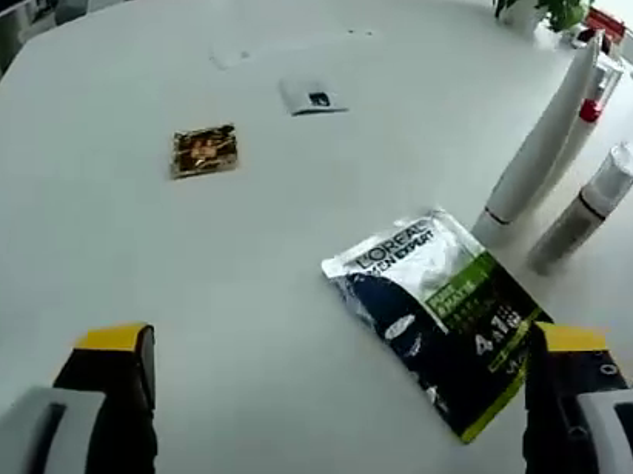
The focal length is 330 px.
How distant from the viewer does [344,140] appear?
307 millimetres

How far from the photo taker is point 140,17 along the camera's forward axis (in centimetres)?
51.6

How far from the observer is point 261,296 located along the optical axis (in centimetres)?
21.5

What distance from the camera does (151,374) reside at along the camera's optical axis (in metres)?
0.089

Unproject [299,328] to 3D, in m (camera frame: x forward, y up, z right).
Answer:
(0.204, -0.059, -0.011)

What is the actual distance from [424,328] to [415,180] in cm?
14.0

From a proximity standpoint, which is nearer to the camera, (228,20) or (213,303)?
(213,303)

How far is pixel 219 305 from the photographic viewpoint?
0.209m

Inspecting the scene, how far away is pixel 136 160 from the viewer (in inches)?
10.84

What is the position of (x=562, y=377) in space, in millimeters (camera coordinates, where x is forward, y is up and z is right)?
(64, -42, 64)

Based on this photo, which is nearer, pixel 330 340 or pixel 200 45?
pixel 330 340

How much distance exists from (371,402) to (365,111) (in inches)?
11.41

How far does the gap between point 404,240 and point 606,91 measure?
20.1cm

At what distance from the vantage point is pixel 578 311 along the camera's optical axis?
0.686ft

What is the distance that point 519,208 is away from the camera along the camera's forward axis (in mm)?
204

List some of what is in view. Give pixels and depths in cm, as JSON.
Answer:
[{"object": "red collar", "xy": [592, 110], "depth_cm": 15.8}, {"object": "small white card", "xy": [311, 97], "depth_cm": 34.6}, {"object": "white round table", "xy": [150, 263], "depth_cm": 22.0}, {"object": "tall white tube", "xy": [539, 145], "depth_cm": 15.9}, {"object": "small white bottle", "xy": [590, 206], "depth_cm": 16.4}, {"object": "small brown packet", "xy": [204, 151], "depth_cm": 28.8}]

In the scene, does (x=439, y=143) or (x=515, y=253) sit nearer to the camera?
(x=515, y=253)

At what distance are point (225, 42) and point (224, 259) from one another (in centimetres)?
38.3
